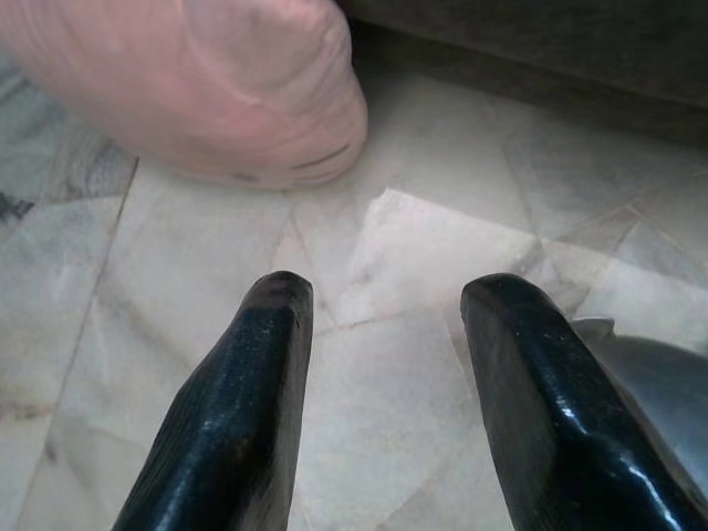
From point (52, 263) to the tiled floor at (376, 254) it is 54.4 cm.
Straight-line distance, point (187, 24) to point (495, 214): 45.8 cm.
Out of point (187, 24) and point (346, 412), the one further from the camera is point (346, 412).
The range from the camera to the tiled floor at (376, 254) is 66.2 cm.
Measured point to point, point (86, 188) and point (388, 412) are 60.7 cm apart.
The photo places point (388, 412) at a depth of 65.0 cm.
